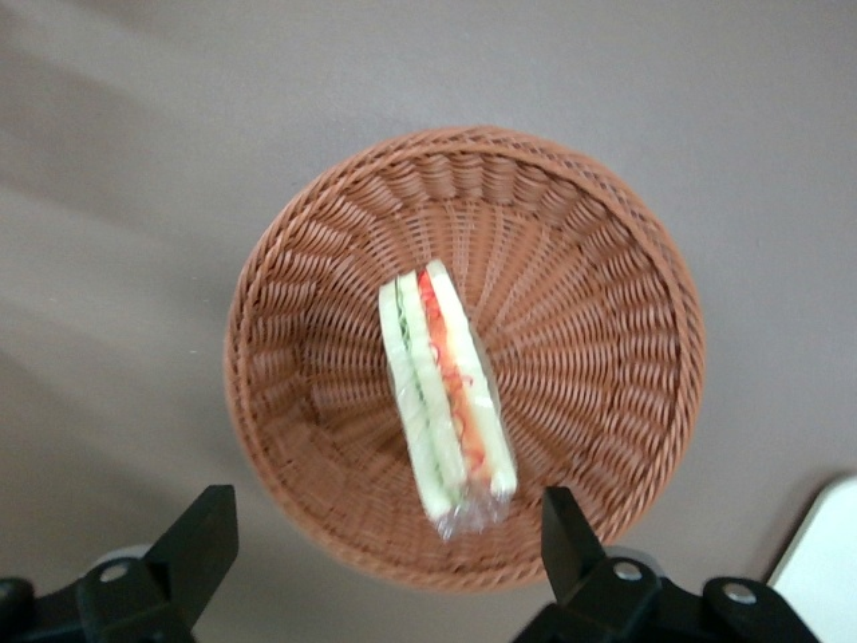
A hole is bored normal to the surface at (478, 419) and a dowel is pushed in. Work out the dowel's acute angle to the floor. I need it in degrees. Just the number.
48

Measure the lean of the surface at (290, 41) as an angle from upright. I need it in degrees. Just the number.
90

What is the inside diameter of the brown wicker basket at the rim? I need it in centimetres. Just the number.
27.3

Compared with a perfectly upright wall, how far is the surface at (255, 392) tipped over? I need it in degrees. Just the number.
26

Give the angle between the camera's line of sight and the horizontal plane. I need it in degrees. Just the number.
81

